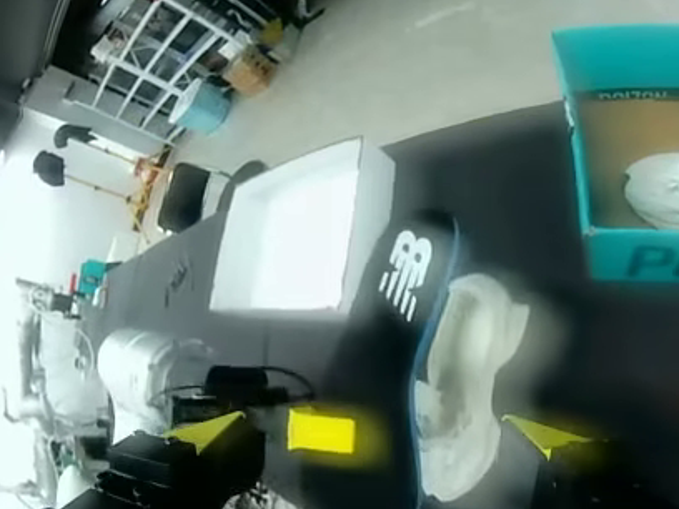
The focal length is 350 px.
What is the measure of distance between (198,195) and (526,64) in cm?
164.3

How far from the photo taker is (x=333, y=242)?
0.648 metres

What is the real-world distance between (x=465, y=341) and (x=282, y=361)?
1.369 ft

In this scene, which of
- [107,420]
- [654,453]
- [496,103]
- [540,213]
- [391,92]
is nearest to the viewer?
[654,453]

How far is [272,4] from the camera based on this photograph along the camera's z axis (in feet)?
9.706

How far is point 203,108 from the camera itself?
3.249 m

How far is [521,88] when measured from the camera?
1.332 meters

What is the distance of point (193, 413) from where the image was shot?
7.96 inches

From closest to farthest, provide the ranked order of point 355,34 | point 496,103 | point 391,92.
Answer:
point 496,103 < point 391,92 < point 355,34

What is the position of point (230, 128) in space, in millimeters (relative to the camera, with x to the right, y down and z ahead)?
(-1098, -1258, 3238)

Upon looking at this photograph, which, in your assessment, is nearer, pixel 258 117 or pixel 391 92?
pixel 391 92

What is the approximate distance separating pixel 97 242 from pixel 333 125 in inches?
137.87

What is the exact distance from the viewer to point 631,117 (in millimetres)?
345

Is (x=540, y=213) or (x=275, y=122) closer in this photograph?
(x=540, y=213)

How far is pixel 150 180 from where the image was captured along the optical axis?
4.376 m

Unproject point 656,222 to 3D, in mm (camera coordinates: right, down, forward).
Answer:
(361, -51, 282)

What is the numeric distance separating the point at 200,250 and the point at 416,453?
1.041 metres

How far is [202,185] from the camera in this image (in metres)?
1.478

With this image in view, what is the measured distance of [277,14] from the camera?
114.69 inches

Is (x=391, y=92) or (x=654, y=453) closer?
(x=654, y=453)

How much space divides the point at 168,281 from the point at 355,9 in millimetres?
2728

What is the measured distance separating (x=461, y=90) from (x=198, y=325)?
5.101ft

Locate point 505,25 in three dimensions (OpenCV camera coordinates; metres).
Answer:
(0.855, -1.303, 1.486)
